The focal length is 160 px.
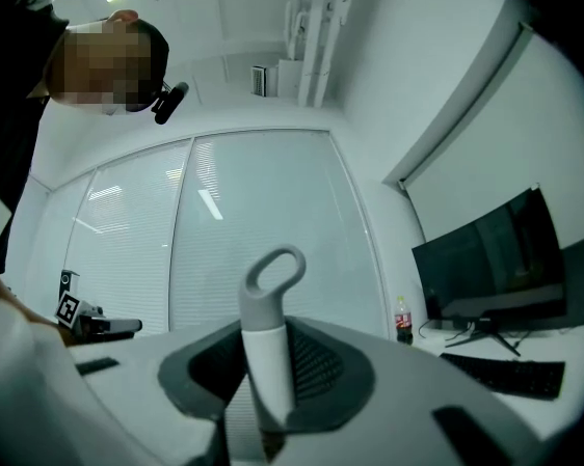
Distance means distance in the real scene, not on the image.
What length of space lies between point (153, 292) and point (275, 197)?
884 mm

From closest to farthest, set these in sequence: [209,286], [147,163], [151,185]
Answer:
[209,286]
[151,185]
[147,163]

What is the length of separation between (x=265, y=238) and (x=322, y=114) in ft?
4.519

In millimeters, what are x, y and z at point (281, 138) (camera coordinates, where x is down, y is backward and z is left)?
(-748, -1144, 73)

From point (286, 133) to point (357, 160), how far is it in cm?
60.7

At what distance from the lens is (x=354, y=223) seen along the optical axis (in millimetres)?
940

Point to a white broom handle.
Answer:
(267, 334)

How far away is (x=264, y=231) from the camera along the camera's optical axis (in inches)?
32.97

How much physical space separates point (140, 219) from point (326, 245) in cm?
117.8

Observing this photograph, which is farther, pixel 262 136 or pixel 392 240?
pixel 262 136

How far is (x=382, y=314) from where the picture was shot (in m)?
0.754

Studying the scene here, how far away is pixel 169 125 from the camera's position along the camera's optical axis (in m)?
1.111

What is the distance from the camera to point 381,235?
35.96 inches

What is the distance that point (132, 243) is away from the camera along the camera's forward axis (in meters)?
0.686

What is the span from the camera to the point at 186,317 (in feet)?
1.998

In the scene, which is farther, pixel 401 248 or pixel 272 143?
pixel 272 143

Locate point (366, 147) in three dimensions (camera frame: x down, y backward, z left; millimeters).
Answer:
(-712, -1193, -630)

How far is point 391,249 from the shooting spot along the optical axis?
2.905ft
